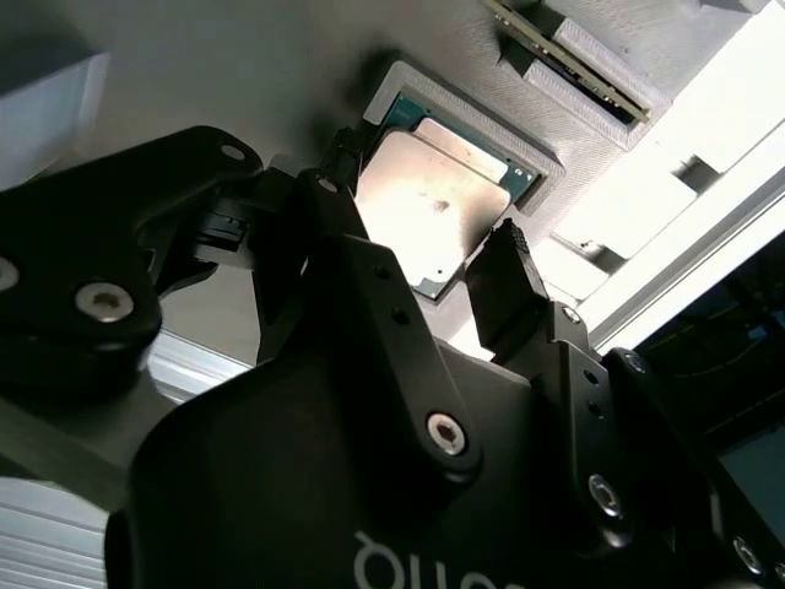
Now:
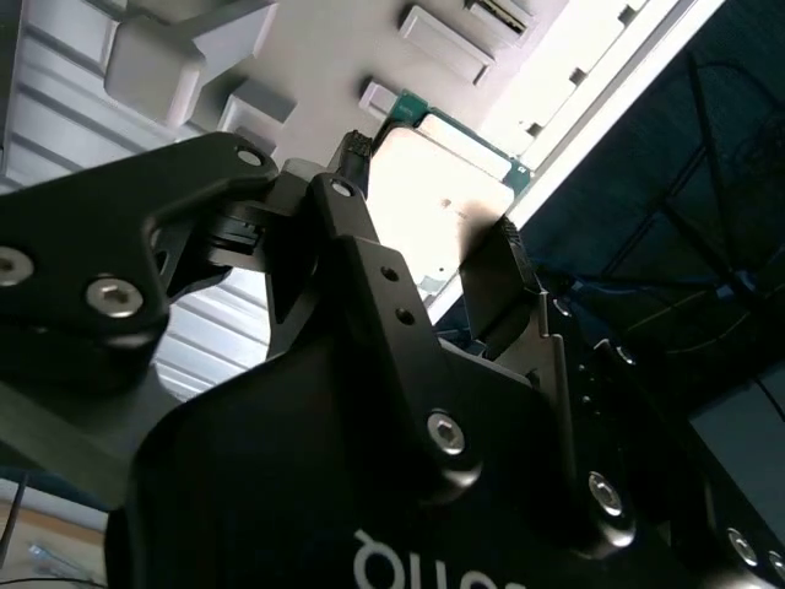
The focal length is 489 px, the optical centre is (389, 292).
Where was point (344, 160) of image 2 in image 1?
moved
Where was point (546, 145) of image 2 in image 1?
[630, 285]
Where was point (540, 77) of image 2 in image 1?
[633, 181]
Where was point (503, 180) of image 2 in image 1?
moved
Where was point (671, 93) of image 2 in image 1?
hidden
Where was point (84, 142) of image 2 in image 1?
out of view
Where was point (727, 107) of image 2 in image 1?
hidden
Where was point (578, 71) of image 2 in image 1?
[704, 170]
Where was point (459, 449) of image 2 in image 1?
on the gripper
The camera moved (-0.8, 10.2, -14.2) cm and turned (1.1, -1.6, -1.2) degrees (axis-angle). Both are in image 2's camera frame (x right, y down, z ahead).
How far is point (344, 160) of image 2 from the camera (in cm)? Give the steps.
In image 1: it moved, so can't triangulate
Depth ≈ 13.3 cm
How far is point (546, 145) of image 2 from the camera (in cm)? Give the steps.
In image 1: (630, 285)
Lens distortion: small
Without the rotation = (630, 285) rotated by (-1.1, 1.6, 1.2) degrees = (647, 300)
Shift in y = 300 - 145 = 155 px
Pixels from centre = 300 - 292 = 8 px
Depth = (focal length * move down - pixels from centre * move ahead) / shift = (489 * 10.2 - 8 * (-14.2)) / 155 = (4987.8 - (-113.6)) / 155 = 5101.4 / 155 = 32.9 cm
